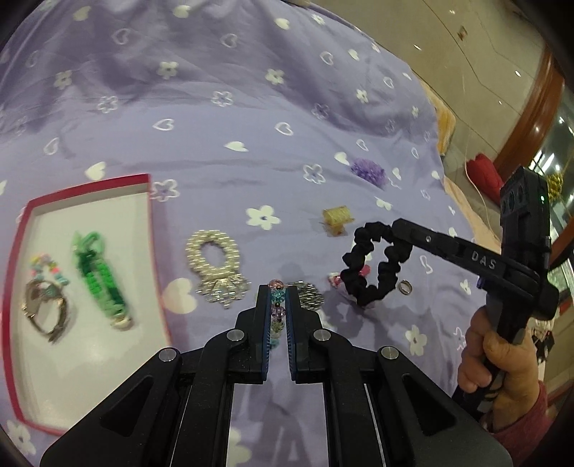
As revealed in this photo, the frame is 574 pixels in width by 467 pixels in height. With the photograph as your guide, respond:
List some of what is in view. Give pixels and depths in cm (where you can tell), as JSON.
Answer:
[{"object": "red-edged box", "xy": [134, 251], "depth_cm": 20.7}, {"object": "bed", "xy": [215, 119], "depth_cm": 36.9}, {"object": "beaded bracelet", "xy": [277, 305]}, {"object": "green braid", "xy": [100, 277], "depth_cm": 16.4}, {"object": "black scrunchie", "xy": [370, 266], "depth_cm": 28.7}]

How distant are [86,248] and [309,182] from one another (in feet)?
1.088

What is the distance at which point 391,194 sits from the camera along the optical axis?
0.427 metres

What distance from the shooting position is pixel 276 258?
0.828 feet

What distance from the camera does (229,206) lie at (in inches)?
11.09

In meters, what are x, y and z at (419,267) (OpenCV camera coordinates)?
(0.237, 0.050, 0.310)

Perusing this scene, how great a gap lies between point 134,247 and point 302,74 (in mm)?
501

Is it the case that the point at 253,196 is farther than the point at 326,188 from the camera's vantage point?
No

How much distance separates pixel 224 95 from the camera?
1.286 ft

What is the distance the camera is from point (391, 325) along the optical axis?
0.227 meters

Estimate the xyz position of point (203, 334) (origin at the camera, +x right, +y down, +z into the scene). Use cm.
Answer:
(-6.6, 8.8, 17.7)

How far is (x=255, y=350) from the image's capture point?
7.2 centimetres

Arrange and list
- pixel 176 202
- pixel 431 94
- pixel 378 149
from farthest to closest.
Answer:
pixel 431 94, pixel 378 149, pixel 176 202

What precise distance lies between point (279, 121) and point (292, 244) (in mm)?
305

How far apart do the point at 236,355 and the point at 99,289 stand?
174 mm

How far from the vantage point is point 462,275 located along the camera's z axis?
335 mm

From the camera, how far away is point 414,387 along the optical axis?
1.88 inches

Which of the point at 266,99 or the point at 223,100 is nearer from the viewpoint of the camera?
the point at 223,100
